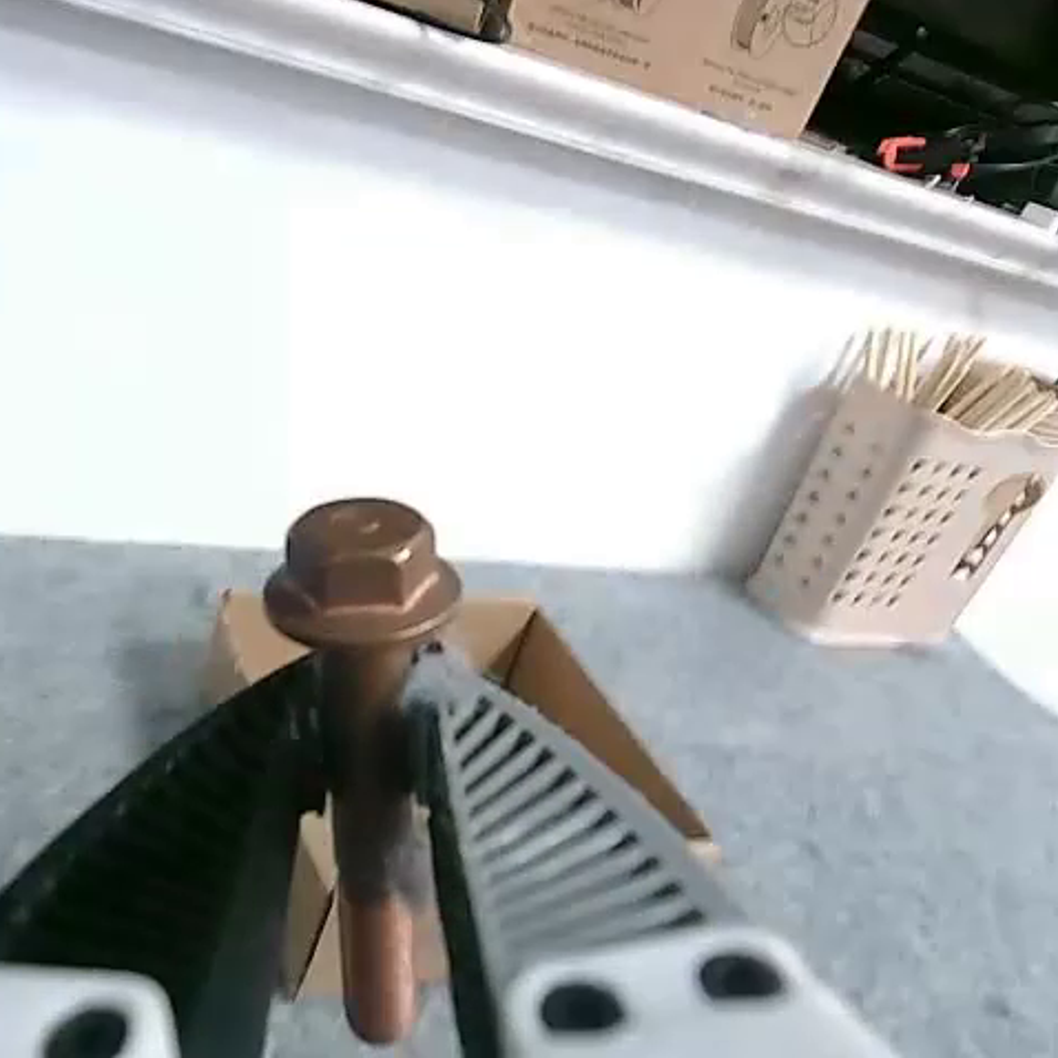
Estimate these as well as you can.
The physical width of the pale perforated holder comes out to 0.133 m.
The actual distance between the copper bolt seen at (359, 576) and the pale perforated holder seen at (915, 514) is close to 0.567 m.
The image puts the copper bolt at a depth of 0.104 m.
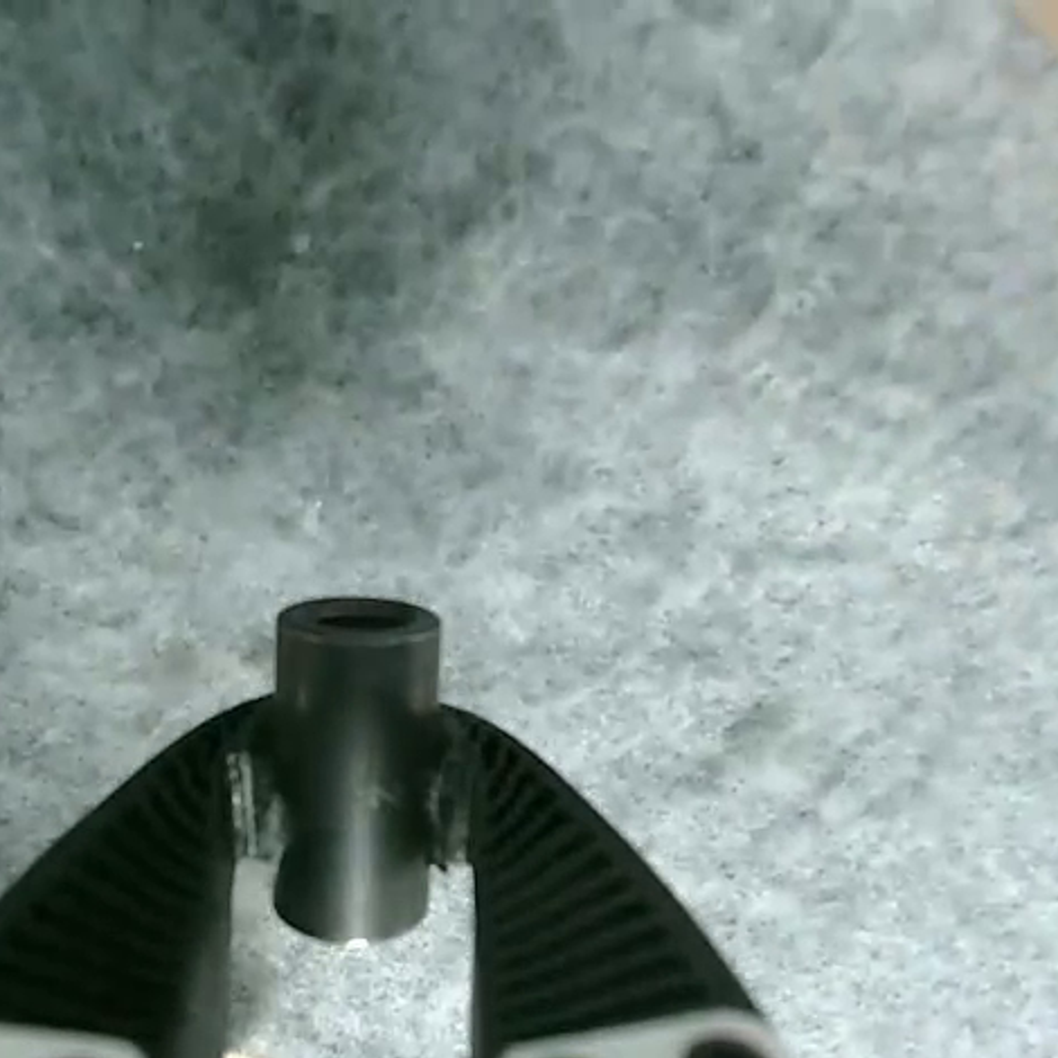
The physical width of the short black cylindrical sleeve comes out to 0.019 m.
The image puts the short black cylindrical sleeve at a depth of 0.109 m.
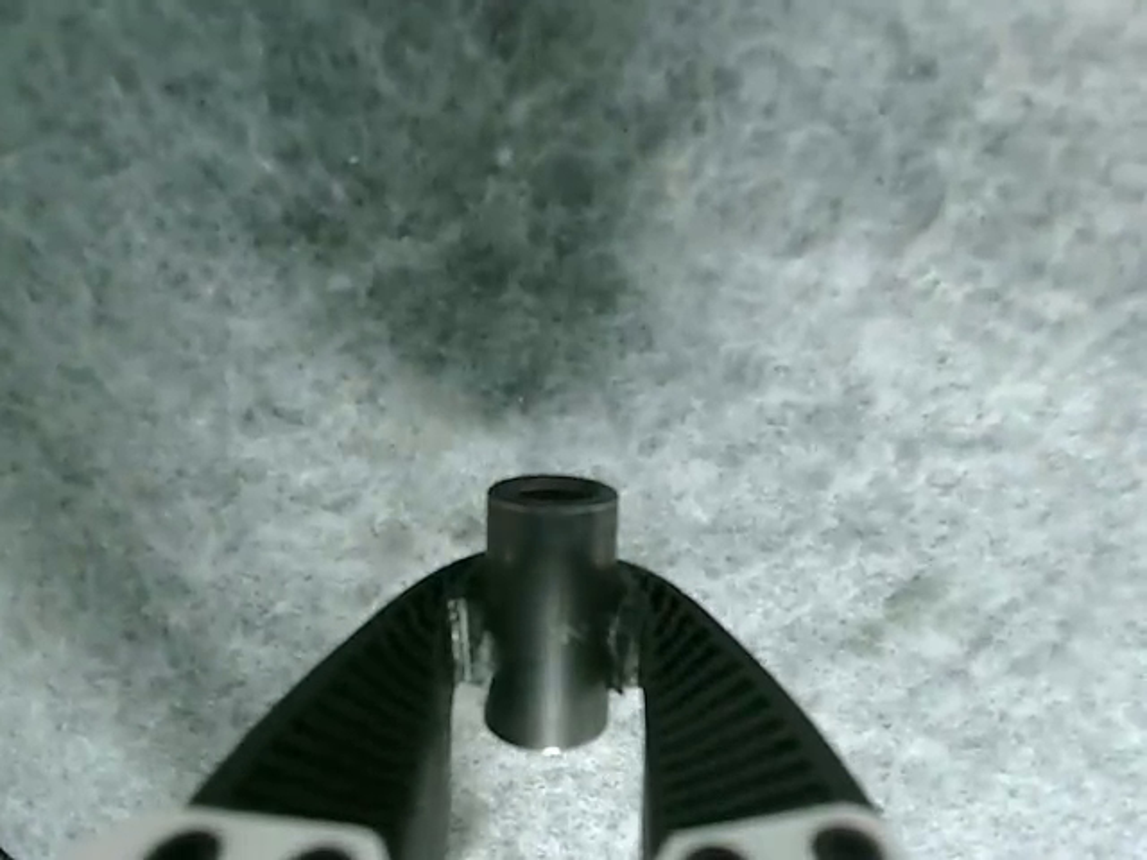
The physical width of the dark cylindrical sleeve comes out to 0.017 m.
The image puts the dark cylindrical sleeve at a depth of 0.108 m.
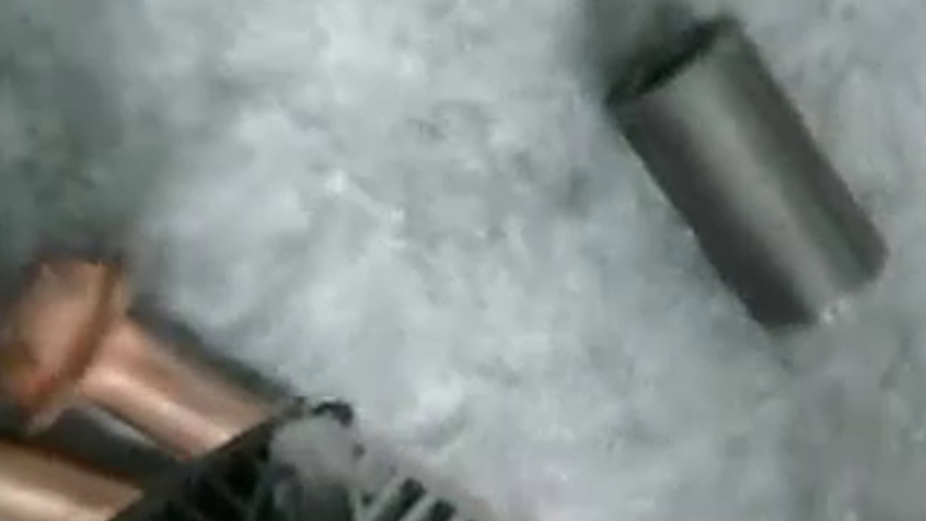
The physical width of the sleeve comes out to 0.017 m.
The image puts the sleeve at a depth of 0.144 m.
